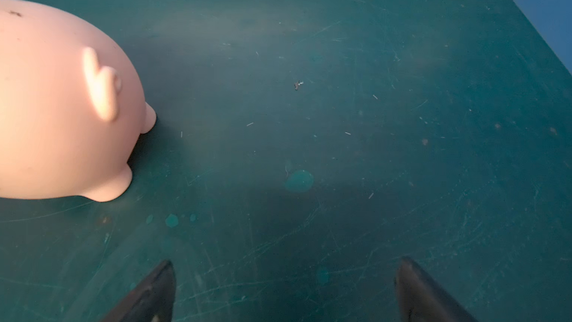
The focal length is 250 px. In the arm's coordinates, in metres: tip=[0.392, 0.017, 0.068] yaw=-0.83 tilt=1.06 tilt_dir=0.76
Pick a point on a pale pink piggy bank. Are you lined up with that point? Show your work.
Pale pink piggy bank: pixel (36, 113)
Where the gripper would land, going straight down: (280, 295)
Error right in the image: about -0.110 m
Error up in the image: about 0.059 m
Image right, in the arm's axes = (cos(yaw), sin(yaw)) = (cos(-0.83), sin(-0.83)) = (0.675, -0.738)
Image up, in the arm's axes = (-sin(yaw), cos(yaw)) = (0.738, 0.675)
Move = error right * image right + error up * image up = -0.110 * (0.675, -0.738) + 0.059 * (0.738, 0.675) = (-0.031, 0.121) m
Target = tip + move = (0.392, 0.017) + (-0.031, 0.121) = (0.361, 0.138) m
Distance to move = sqrt((-0.031)^2 + 0.121^2) = 0.125 m
Lined up (within 0.02 m)? 0.125 >= 0.02, so no
